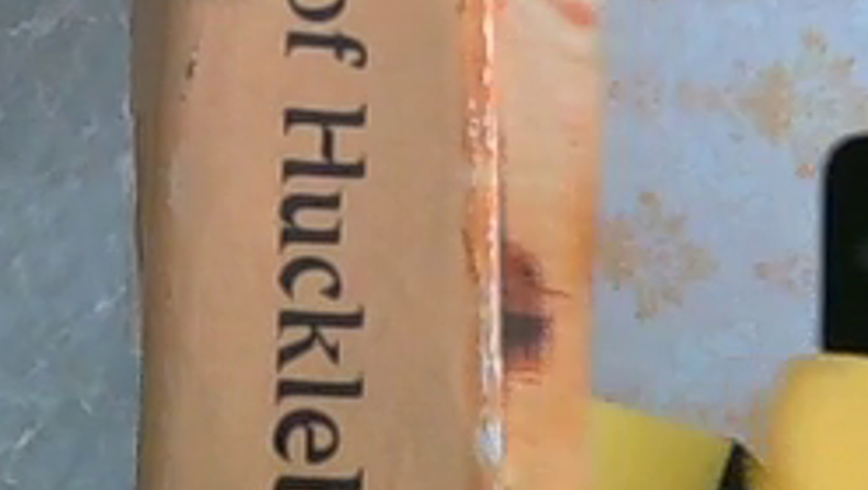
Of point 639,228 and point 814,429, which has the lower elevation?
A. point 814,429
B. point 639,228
B
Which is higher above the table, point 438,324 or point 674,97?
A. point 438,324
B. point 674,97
A
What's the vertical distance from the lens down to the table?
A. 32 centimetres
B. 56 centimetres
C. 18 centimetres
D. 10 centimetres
C
